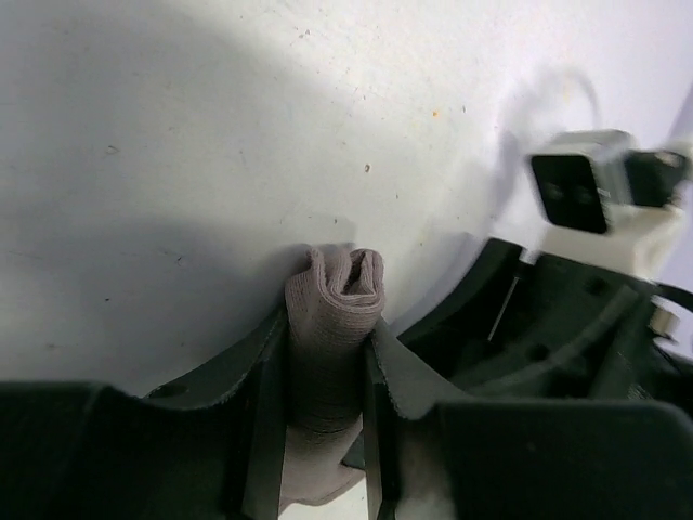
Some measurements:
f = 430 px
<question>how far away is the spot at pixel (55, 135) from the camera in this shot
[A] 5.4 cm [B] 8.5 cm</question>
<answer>B</answer>
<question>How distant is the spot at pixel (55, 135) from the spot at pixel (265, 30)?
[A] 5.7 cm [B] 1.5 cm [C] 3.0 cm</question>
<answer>A</answer>
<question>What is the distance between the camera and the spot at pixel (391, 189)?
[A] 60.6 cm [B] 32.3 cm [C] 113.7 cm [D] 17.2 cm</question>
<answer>D</answer>
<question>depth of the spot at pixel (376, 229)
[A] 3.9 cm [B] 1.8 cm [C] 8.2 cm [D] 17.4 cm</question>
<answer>D</answer>
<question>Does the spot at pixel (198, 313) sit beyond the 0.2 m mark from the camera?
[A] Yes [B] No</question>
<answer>B</answer>
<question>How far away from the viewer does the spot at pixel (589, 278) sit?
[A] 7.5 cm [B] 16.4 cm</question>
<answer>B</answer>
